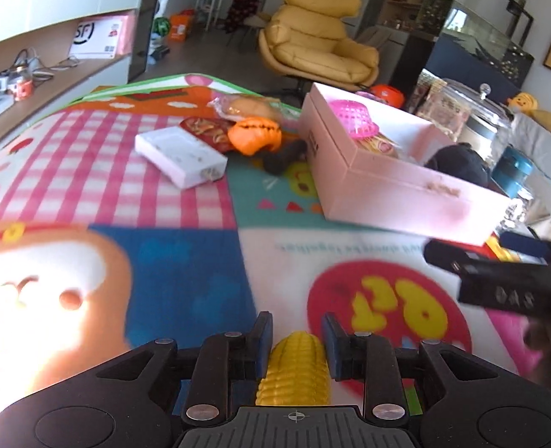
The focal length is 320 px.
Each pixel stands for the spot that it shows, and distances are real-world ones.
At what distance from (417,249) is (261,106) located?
207 millimetres

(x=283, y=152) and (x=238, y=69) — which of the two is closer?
(x=283, y=152)

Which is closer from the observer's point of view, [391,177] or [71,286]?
[71,286]

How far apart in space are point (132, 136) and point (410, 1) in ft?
14.756

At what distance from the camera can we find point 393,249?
254mm

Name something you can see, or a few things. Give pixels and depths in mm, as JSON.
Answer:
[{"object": "yellow toy corn", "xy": [296, 366], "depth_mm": 110}, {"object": "pink box", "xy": [399, 202], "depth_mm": 252}, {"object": "dark cylinder", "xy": [283, 157], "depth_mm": 290}, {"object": "white power adapter", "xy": [180, 157], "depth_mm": 245}, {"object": "orange pumpkin toy", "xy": [254, 134], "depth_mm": 279}]

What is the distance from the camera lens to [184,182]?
0.237 meters

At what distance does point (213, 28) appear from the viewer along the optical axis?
13.655 ft

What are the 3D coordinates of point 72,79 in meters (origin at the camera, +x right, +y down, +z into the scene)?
(-0.939, -0.677, 1.120)

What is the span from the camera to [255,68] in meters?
2.761

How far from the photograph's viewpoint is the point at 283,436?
0.050m

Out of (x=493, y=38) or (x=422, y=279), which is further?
(x=493, y=38)

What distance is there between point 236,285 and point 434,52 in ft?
7.378

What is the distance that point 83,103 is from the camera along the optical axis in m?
0.323

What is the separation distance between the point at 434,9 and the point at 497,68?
67.9 cm

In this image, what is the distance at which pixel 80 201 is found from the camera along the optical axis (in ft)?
0.652

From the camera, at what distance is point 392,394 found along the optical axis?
0.063 meters

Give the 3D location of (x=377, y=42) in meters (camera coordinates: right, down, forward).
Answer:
(1.278, -2.390, 3.480)
